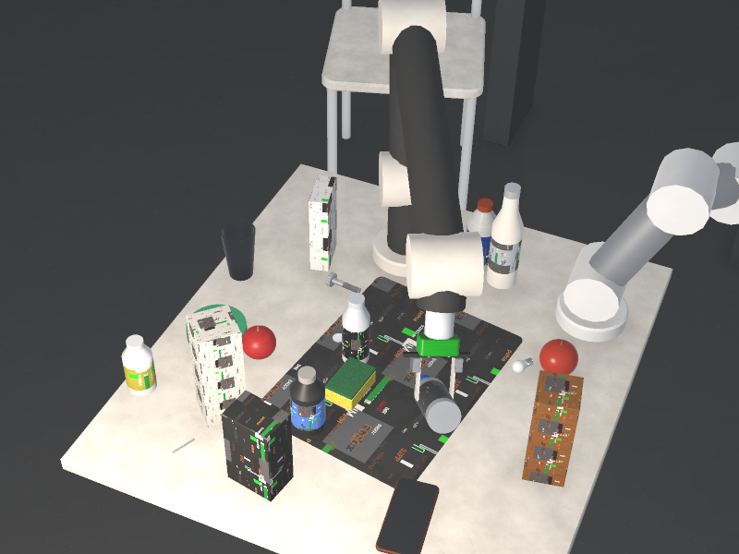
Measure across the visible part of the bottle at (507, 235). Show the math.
Real size ≈ 5.6 cm
Endpoints: (492, 234), (521, 237)
Apparent size = √((521 − 492)² + (237 − 234)²) = 29 px
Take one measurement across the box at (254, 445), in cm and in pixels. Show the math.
Real size ≈ 10.9 cm
Endpoints: (225, 448), (291, 443)
Apparent size = √((291 − 225)² + (448 − 443)²) = 66 px
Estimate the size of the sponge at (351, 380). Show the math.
Real size ≈ 9.2 cm
Endpoints: (334, 403), (365, 364)
Apparent size = √((365 − 334)² + (403 − 364)²) = 50 px
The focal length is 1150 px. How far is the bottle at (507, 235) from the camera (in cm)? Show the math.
Depth = focal length × real size ÷ apparent size = 1150 × 5.6 ÷ 29 = 222.1 cm
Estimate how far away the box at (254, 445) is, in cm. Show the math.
Depth = focal length × real size ÷ apparent size = 1150 × 10.9 ÷ 66 = 189.9 cm
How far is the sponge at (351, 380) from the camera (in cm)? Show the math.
Depth = focal length × real size ÷ apparent size = 1150 × 9.2 ÷ 50 = 211.6 cm
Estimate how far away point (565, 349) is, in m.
2.073
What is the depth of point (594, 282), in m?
2.091
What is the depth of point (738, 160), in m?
2.041
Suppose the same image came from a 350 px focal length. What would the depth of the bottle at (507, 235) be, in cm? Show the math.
Depth = focal length × real size ÷ apparent size = 350 × 5.6 ÷ 29 = 67.6 cm
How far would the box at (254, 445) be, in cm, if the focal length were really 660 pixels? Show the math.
Depth = focal length × real size ÷ apparent size = 660 × 10.9 ÷ 66 = 109.0 cm
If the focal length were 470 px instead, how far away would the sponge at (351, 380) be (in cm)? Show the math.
Depth = focal length × real size ÷ apparent size = 470 × 9.2 ÷ 50 = 86.5 cm
